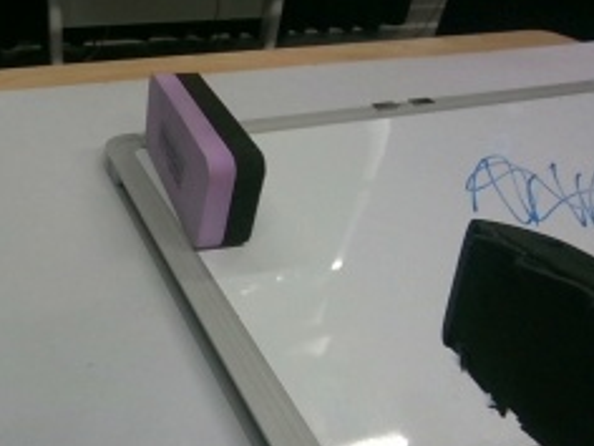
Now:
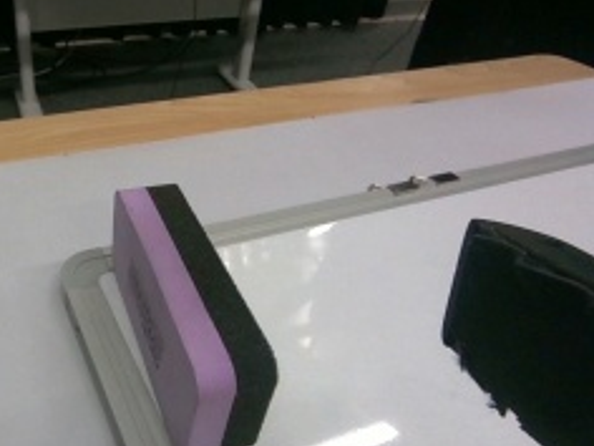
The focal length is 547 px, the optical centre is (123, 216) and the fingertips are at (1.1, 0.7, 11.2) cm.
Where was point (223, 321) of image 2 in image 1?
[228, 138]
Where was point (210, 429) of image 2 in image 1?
[216, 208]
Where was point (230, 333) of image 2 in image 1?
[232, 144]
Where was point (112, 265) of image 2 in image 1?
[145, 138]
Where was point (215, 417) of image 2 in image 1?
[220, 197]
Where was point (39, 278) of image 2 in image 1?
[86, 158]
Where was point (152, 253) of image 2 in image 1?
[178, 105]
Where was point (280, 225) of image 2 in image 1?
[281, 125]
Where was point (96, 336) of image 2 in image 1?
[133, 182]
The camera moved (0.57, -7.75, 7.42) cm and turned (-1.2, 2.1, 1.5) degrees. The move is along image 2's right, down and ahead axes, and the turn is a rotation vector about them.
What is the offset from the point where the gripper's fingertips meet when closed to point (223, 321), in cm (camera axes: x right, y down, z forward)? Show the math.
Same point in image 1: (228, 138)
Lens distortion: small
With the camera's turn undone = (228, 138) rotated by (1.2, -2.1, -1.5) degrees = (205, 124)
Shift in y = 124 - 321 = -197 px
Pixels from centre = 124 - 216 = -92 px
Depth = (focal length × move down - pixels from centre × move ahead) / shift = (547 × (-7.75) - (-92) × 7.42) / (-197) = (-4239.25 - (-682.64)) / (-197) = -3556.61 / (-197) = 18.1 cm
Right of the camera = (x - centre x) × depth / focal length = (223 - 123) × 18.1 / 547 = 3.3 cm
Down from the camera = (y - centre y) × depth / focal length = (321 - 216) × 18.1 / 547 = 3.5 cm
Offset = (right, down, depth) - fingertips = (3.3, 3.5, 18.1) - (1.1, 0.7, 11.2) = (2.2, 2.8, 6.9) cm
Between the fingers? no
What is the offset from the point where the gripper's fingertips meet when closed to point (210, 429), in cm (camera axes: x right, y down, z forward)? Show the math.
Same point in image 1: (216, 208)
Lens distortion: small
With the camera's turn undone = (216, 208) rotated by (1.2, -2.1, -1.5) degrees = (195, 194)
Shift in y = 194 - 429 = -235 px
Pixels from centre = 194 - 216 = -22 px
Depth = (focal length × move down - pixels from centre × move ahead) / shift = (547 × (-7.75) - (-22) × 7.42) / (-235) = (-4239.25 - (-163.24)) / (-235) = -4076.01 / (-235) = 17.3 cm
Right of the camera = (x - centre x) × depth / focal length = (210 - 123) × 17.3 / 547 = 2.8 cm
Down from the camera = (y - centre y) × depth / focal length = (429 - 216) × 17.3 / 547 = 6.7 cm
Offset = (right, down, depth) - fingertips = (2.8, 6.7, 17.3) - (1.1, 0.7, 11.2) = (1.7, 6.0, 6.1) cm
Between the fingers? no
